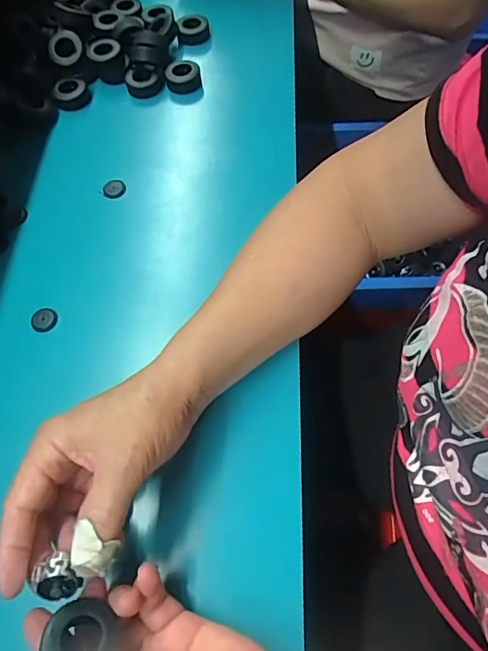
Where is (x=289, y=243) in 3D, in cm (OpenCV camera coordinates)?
(3.2, -5.8, 32.3)

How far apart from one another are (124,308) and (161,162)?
0.563 feet

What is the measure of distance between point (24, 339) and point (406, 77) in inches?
26.42

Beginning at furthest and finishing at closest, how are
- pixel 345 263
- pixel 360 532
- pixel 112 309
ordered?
pixel 360 532 → pixel 112 309 → pixel 345 263

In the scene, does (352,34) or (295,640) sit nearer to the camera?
(295,640)

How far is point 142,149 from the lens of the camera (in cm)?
48.0

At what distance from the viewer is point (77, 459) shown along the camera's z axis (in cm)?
25.9

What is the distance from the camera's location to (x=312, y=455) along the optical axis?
0.528 m

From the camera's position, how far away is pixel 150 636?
25.9 centimetres

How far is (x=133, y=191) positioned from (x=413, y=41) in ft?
1.651

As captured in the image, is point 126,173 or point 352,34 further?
point 352,34

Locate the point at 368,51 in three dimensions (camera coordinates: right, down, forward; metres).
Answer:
(0.182, -0.403, 0.678)

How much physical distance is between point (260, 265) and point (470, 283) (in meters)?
0.132

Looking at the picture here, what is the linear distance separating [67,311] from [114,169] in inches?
6.23

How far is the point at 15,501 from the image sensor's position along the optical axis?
0.249 m

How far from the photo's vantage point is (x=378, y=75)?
70.6cm

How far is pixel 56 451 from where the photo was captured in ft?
0.843

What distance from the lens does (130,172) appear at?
18.25 inches

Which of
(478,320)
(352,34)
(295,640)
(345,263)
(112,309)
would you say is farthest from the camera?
(352,34)

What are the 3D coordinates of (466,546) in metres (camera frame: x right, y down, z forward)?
(0.134, 0.133, 0.278)

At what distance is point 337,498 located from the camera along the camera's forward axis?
0.516 meters

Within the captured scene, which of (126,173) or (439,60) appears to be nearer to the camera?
(126,173)

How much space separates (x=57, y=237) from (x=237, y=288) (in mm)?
217
